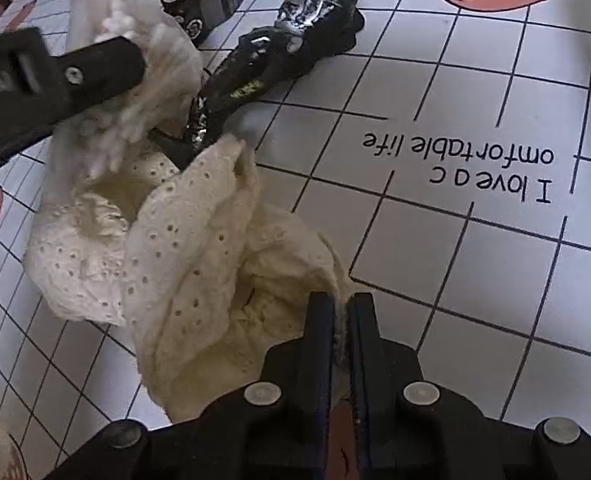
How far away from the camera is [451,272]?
0.126 meters

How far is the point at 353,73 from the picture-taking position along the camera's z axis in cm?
17.1

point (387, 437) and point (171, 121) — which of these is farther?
point (171, 121)

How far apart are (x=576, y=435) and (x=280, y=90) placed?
167mm

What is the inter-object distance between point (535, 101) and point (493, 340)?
3.21 inches

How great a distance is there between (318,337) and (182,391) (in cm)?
4.9

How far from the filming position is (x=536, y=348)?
0.351 ft

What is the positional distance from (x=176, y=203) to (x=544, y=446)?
105mm

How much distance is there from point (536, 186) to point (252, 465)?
110 millimetres

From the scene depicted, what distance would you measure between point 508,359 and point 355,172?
0.080 metres

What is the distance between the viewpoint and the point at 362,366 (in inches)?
3.49

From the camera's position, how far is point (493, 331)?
114mm

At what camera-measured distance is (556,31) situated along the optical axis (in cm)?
13.7

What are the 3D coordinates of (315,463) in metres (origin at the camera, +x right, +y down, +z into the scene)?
(0.003, 0.038, 0.069)

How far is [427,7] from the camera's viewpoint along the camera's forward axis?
0.169m

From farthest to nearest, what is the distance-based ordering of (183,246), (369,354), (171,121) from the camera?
(171,121) → (183,246) → (369,354)

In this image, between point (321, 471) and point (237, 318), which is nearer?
point (321, 471)

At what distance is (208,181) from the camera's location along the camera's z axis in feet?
0.419

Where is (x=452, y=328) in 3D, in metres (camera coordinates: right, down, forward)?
(0.043, 0.026, 0.119)

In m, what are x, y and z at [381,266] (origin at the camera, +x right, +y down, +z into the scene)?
(0.026, 0.008, 0.136)

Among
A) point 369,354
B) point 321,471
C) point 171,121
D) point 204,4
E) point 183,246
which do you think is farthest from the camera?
point 204,4

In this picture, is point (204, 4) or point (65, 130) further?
point (204, 4)

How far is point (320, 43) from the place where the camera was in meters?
0.162
